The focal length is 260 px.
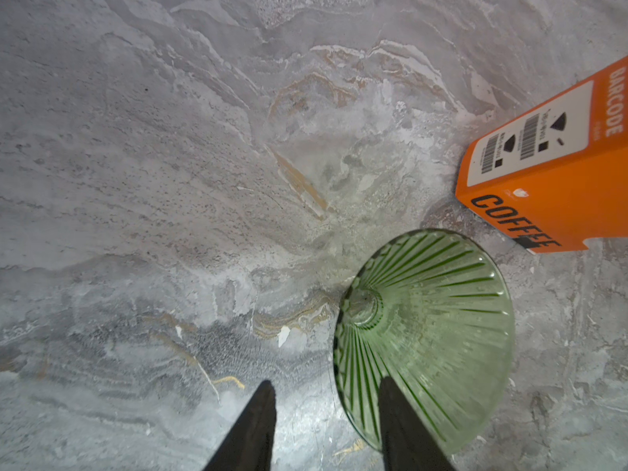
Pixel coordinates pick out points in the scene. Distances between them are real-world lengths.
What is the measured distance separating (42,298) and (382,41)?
0.862 ft

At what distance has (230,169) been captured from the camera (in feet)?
0.558

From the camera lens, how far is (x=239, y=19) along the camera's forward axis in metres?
0.174

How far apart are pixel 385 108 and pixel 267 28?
0.095 m

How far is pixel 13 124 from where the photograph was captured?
0.143 metres

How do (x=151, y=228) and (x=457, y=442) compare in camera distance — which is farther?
(x=151, y=228)

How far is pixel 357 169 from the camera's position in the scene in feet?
0.636

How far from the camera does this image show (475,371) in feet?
0.429

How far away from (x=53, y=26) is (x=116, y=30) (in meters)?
0.028

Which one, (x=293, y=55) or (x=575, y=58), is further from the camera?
(x=575, y=58)

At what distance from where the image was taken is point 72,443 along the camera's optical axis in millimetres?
145

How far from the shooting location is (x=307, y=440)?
0.178m

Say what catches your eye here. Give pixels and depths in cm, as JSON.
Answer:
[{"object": "orange COFFEE box", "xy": [568, 171], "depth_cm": 14.4}]

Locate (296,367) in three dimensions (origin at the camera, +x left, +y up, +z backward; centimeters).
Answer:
(1.2, -8.4, -17.8)

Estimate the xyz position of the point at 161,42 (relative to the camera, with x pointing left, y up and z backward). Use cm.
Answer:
(8.9, 10.5, -16.2)

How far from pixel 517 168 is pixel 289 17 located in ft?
0.586

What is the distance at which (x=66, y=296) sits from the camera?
14.6 cm

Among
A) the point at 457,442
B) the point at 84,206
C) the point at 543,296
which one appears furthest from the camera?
the point at 543,296
